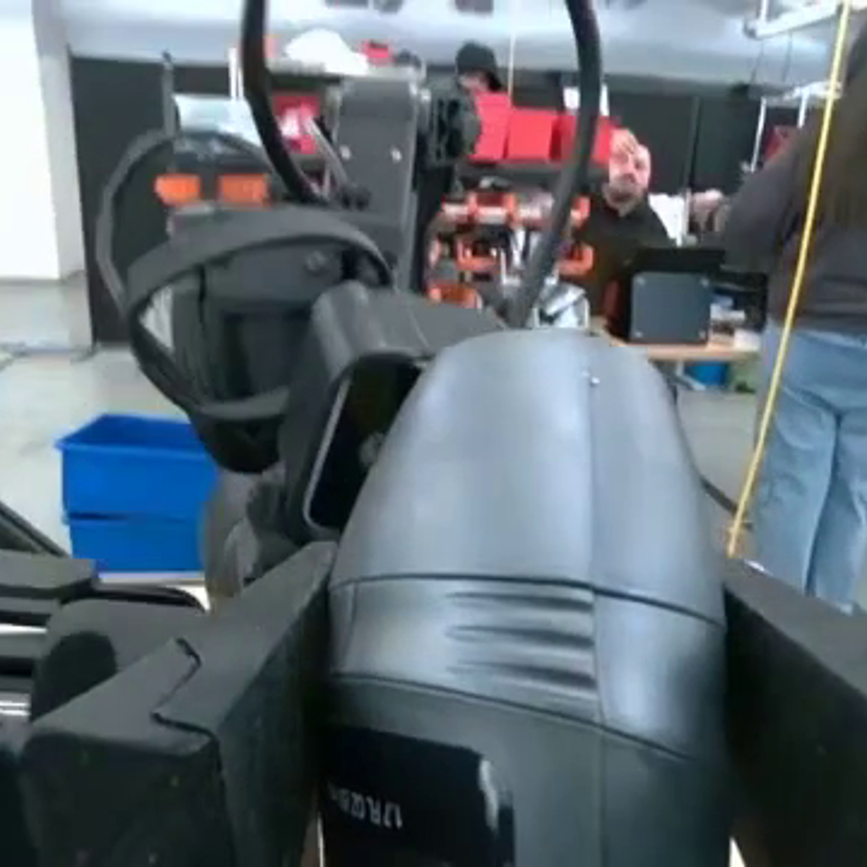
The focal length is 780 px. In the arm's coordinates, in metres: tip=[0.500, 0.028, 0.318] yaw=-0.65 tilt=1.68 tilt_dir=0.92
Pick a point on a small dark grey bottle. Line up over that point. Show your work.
Small dark grey bottle: pixel (526, 555)
Where the gripper would land: (494, 571)
Offset right in the picture ≈ 0.000 m
Offset up in the picture ≈ -0.024 m (measured parallel to the ground, though from here the point appears above the landing spot)
Picture right, in the arm's axes = (cos(yaw), sin(yaw)) = (cos(-0.65), sin(-0.65)) = (0.796, -0.605)
Picture up, in the arm's axes = (-sin(yaw), cos(yaw)) = (0.605, 0.796)
Move = offset right * picture right + offset up * picture up = 0.000 * (0.796, -0.605) + (-0.024) * (0.605, 0.796) = (-0.015, -0.019) m
Target = tip + move = (0.500, 0.028) + (-0.015, -0.019) = (0.485, 0.009) m
Distance to move = sqrt((-0.015)^2 + (-0.019)^2) = 0.024 m
Lined up before the move (within 0.02 m)? 0.024 >= 0.02, so no
